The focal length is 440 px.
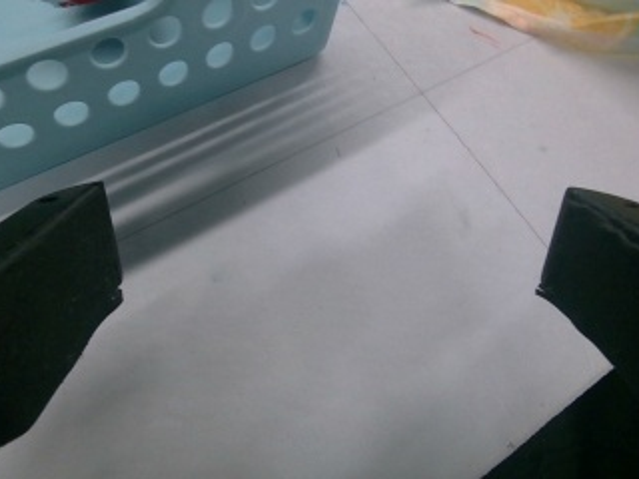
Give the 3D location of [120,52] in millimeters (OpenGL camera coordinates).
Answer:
(-50, 47, -106)

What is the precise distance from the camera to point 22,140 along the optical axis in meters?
0.112

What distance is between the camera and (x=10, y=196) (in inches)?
4.94

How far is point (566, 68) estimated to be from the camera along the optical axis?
0.577 feet

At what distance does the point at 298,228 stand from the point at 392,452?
0.224 feet

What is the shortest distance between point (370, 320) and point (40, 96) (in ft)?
0.344

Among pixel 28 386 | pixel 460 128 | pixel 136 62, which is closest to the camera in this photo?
pixel 28 386

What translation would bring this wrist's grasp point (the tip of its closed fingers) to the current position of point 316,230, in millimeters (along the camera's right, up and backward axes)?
(-1, -2, -28)

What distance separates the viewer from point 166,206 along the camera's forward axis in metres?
0.132

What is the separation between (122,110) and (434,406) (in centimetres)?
12.3

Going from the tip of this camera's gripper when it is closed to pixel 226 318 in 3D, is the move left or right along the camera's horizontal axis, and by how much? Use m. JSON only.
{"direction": "left", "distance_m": 0.027}

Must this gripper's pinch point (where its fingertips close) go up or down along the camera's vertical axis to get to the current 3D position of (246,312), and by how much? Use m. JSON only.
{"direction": "down", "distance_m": 0.026}

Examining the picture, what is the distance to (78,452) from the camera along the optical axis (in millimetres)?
105

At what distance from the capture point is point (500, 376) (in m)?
0.127

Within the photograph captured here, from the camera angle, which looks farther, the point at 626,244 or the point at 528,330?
the point at 528,330

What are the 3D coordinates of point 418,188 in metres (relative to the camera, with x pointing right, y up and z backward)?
(0.033, 0.017, -0.146)

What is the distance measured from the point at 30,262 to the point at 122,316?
6.1 cm

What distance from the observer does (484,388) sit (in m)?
0.126

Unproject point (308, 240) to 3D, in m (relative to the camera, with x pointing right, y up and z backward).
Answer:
(-0.004, 0.000, -0.134)

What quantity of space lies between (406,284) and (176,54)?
0.093 meters

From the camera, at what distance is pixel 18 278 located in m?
0.059

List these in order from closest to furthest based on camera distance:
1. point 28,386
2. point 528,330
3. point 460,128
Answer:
point 28,386 → point 528,330 → point 460,128

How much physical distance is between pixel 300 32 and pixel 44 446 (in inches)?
5.48

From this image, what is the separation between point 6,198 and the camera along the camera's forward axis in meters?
0.125

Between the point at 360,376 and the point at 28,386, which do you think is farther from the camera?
the point at 360,376

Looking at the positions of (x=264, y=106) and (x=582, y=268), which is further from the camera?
(x=264, y=106)

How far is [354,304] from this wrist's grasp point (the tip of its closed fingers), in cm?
3.4
